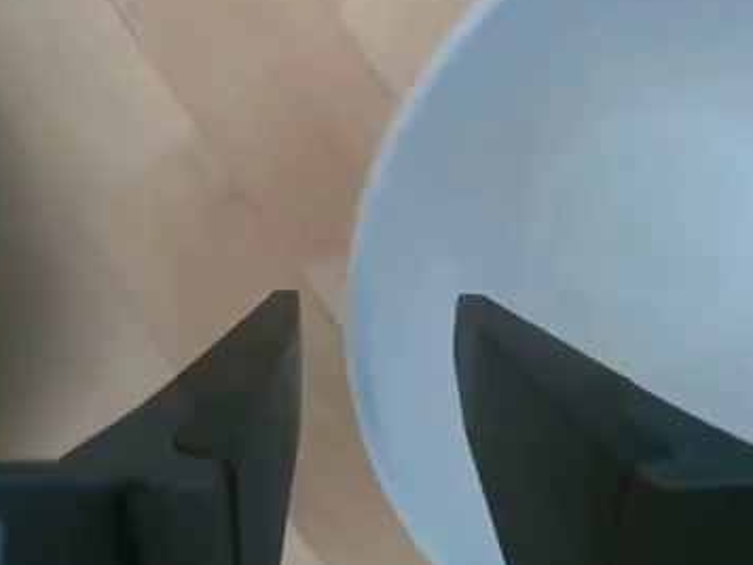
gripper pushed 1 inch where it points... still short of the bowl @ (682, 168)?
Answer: Yes.
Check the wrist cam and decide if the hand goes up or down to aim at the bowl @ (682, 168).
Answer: up
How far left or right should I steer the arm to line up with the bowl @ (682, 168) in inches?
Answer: 3.2 right
